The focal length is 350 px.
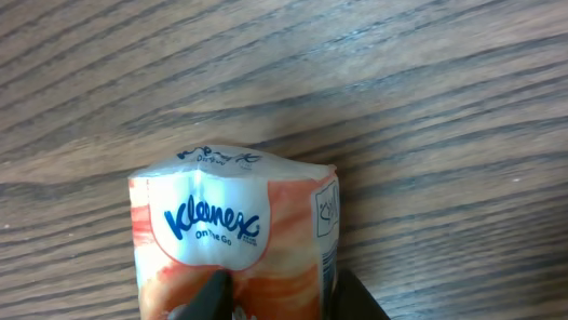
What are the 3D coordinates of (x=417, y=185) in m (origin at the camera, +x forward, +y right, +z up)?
(0.103, 0.039, -0.007)

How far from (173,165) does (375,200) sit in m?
0.059

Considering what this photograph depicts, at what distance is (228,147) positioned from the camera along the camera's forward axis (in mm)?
104

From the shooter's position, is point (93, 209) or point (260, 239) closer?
point (260, 239)

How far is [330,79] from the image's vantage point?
102 mm

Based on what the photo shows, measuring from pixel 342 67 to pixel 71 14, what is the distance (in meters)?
0.085

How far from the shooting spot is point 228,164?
3.52 inches

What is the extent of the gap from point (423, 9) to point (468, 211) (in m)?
0.059

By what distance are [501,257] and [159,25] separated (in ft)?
0.404

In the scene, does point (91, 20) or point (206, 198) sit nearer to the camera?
point (206, 198)

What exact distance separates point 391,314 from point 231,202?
0.064 meters

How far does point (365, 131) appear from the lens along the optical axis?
0.103 metres

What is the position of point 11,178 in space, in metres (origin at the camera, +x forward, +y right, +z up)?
(0.115, -0.092, -0.006)

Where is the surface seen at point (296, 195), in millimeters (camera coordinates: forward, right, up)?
(81, 3, -8)

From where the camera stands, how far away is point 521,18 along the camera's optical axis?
9.6 cm

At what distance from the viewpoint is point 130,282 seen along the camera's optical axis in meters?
0.115

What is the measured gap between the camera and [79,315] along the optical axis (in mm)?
118

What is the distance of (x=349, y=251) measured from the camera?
107mm

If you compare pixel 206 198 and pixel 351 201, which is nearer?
pixel 206 198

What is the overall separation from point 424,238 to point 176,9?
101mm

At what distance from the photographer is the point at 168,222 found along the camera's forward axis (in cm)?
8.7
